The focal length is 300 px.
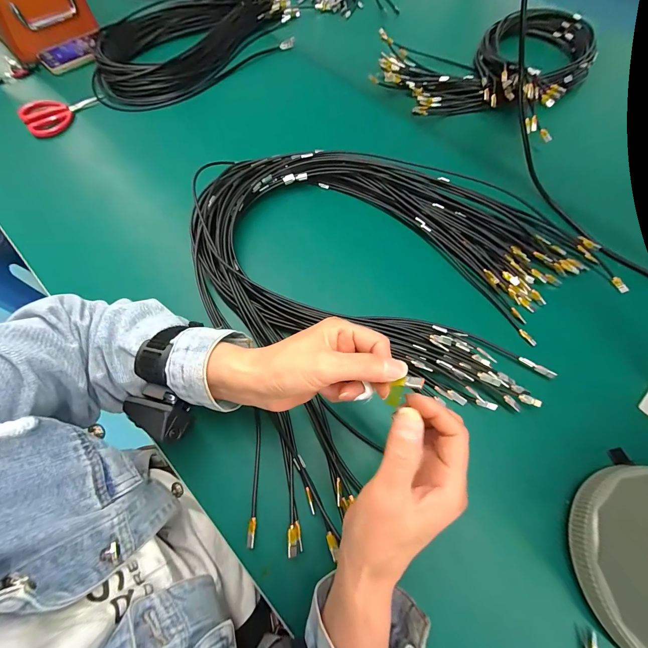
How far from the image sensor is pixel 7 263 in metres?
0.787

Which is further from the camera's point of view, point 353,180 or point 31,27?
point 31,27

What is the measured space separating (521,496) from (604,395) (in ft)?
0.502

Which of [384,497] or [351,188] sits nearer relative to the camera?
[384,497]

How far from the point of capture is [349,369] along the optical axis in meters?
0.198

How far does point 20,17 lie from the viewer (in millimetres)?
582

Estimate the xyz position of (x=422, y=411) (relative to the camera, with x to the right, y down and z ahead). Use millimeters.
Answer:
(67, 60, 207)

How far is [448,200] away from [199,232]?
34.6 centimetres

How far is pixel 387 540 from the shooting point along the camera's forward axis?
17.4 cm

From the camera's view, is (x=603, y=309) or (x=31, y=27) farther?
(x=31, y=27)

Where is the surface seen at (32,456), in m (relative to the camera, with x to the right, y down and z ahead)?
(-0.190, 0.086, 0.196)

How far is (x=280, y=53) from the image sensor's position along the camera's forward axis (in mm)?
650

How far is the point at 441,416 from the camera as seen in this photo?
0.201m

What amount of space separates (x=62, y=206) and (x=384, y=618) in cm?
88.2

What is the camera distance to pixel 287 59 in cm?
64.7

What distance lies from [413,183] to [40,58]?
795 mm

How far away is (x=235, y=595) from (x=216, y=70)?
869 millimetres

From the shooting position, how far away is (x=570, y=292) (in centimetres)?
40.4

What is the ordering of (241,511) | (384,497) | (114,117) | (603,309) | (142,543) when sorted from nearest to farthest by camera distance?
(384,497) < (142,543) < (241,511) < (603,309) < (114,117)

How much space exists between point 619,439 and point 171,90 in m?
0.870

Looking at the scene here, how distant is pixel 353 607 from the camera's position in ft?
0.615

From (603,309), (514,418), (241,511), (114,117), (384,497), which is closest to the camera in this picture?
(384,497)

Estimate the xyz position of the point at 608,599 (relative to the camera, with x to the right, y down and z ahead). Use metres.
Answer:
(0.238, 0.230, 0.252)
